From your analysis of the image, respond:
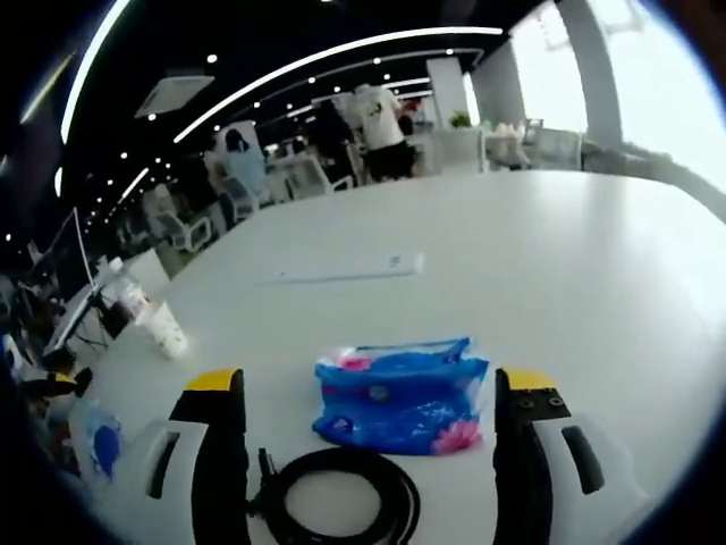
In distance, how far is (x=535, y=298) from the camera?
0.227 metres

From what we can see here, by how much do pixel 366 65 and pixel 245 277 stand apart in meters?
5.515

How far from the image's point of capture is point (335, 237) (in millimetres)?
502

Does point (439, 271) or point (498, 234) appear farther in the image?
point (498, 234)

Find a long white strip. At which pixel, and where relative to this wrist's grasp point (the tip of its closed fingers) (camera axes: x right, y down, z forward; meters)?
[346, 270], offset (-0.044, -0.051, 0.248)

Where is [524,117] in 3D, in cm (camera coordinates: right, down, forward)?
(258.8, -248.5, 276.2)

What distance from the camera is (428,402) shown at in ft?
0.494

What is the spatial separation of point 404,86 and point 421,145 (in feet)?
10.825

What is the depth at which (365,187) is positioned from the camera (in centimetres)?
87.0

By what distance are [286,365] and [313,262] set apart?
0.224 meters

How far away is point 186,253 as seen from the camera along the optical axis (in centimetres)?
209.2

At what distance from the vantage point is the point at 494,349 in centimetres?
19.3

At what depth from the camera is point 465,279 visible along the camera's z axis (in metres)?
0.289

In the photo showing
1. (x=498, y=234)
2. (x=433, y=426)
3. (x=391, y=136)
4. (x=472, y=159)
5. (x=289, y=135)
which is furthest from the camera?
(x=289, y=135)

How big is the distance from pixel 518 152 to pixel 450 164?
1.153m

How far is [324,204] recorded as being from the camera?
778mm

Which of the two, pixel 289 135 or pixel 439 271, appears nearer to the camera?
pixel 439 271

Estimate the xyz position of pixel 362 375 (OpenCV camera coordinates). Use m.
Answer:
(-0.004, 0.078, 0.163)
